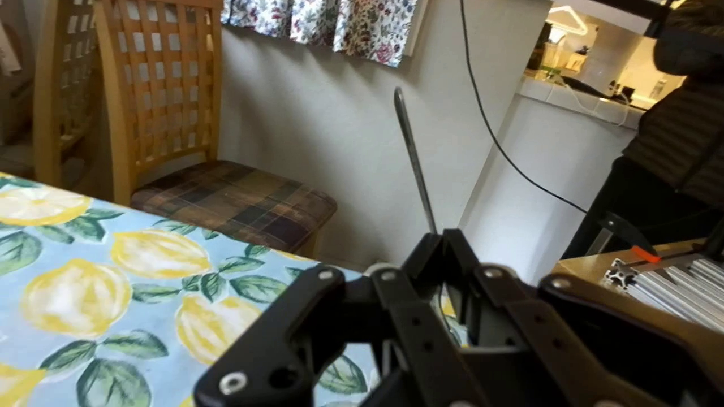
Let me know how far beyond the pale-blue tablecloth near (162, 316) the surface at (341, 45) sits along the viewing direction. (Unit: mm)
807

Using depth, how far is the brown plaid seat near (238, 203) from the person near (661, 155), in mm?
1066

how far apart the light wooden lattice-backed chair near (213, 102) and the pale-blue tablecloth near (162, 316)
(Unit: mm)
1007

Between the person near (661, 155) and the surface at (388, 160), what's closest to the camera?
person near (661, 155)

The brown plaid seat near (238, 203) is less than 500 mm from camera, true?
No.

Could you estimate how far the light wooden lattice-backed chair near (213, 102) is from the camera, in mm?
1203

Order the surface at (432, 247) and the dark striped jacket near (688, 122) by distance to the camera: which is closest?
surface at (432, 247)

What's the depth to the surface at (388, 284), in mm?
120

